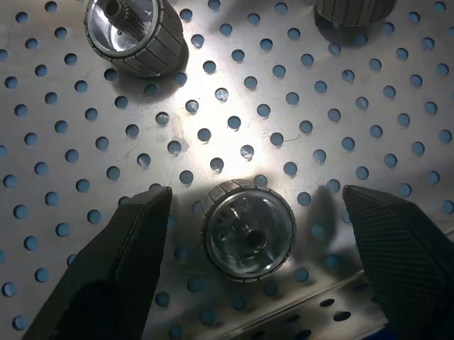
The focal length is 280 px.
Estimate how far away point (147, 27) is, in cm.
10.8
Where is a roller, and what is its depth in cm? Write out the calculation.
Position in the image: (248, 230)
Endpoints: (233, 277), (264, 188)
Apparent size = sqrt((264 - 233)^2 + (277 - 188)^2) = 94 px
Actual size: about 3.2 cm
Depth = focal length * actual size / apparent size = 280 * 3.2 / 94 = 9.5 cm
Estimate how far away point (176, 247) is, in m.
0.116
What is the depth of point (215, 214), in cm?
9.4
